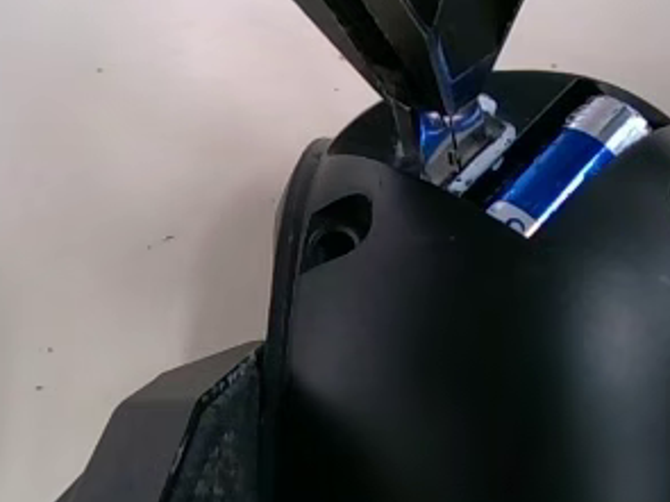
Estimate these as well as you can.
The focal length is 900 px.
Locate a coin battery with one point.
I can't answer that: there isn't a coin battery in the photo.
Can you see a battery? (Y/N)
Y
